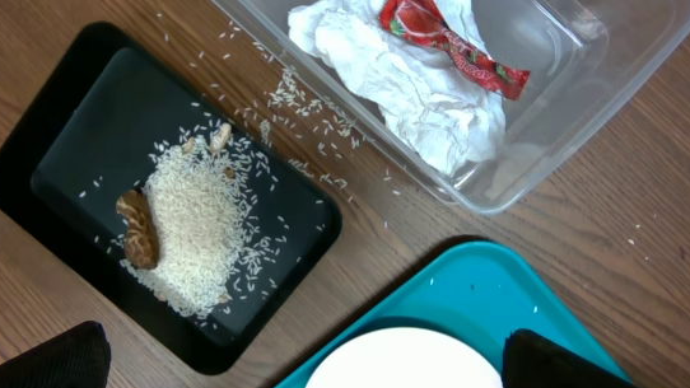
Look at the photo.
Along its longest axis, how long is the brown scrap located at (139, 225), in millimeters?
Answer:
72 millimeters
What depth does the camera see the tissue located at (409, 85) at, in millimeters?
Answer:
306 millimeters
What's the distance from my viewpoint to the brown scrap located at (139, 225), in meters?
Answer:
0.359 meters
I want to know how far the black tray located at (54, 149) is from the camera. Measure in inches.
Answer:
15.0 inches
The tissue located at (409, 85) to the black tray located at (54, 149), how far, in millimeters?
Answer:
322 millimeters
